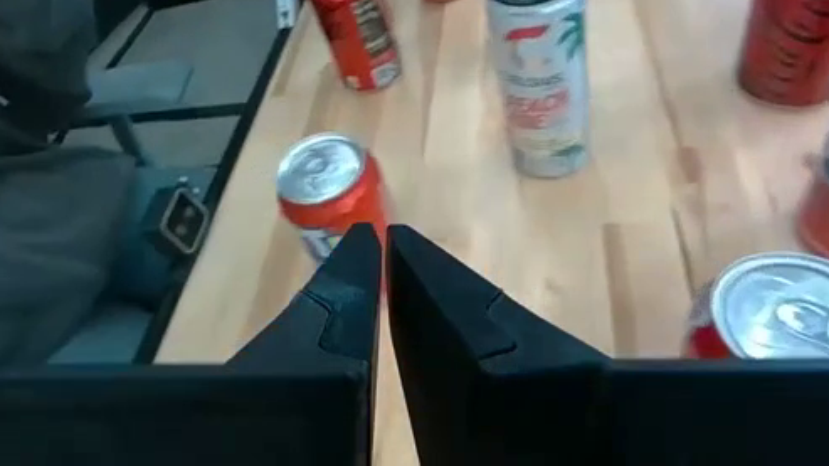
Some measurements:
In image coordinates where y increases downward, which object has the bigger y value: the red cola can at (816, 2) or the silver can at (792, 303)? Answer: the silver can
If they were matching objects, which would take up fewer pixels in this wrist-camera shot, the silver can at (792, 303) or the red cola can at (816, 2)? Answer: the red cola can
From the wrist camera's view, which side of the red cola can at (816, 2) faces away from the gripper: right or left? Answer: right
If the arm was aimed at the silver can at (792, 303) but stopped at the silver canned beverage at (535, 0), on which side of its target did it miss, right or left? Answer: left
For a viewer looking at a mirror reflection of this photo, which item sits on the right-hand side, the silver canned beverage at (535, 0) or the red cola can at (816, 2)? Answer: the silver canned beverage
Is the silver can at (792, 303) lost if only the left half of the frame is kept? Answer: yes
